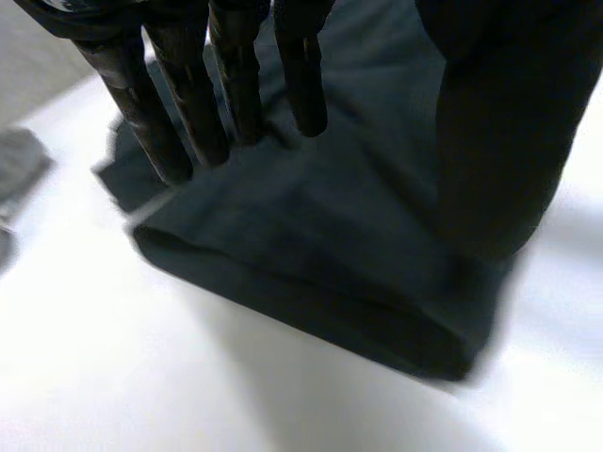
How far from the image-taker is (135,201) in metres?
0.32

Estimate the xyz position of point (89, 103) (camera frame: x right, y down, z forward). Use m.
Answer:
(-0.330, -0.196, 0.569)

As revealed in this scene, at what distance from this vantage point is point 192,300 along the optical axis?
23.1cm

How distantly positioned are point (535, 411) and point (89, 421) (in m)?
0.22

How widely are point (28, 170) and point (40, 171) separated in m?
0.03

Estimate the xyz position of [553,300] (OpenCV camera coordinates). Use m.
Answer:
(0.123, 0.035, 0.179)

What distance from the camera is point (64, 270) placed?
0.949ft

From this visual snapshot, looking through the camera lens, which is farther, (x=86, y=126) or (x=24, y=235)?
(x=86, y=126)

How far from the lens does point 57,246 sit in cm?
31.5

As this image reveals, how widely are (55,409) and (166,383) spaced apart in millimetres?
72

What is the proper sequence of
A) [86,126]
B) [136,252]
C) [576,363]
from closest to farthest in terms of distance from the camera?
[576,363] < [136,252] < [86,126]

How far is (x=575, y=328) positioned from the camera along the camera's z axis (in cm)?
17.0

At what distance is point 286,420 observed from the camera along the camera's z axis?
17.5cm

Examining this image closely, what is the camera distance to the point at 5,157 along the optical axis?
0.39 meters

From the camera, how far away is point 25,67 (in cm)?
64.4

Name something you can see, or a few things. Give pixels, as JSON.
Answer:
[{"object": "shorts", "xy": [311, 265]}]

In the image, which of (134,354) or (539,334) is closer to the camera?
(539,334)

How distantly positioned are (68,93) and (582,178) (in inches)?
30.58
